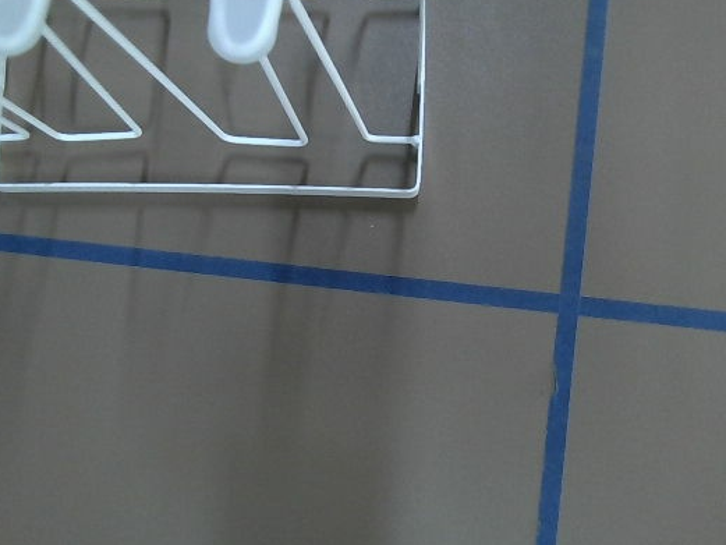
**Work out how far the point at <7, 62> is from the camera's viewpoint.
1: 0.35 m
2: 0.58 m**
1: 0.35 m

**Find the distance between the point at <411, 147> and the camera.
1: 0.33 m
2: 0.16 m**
1: 0.33 m

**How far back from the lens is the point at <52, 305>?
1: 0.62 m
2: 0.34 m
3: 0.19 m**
2: 0.34 m

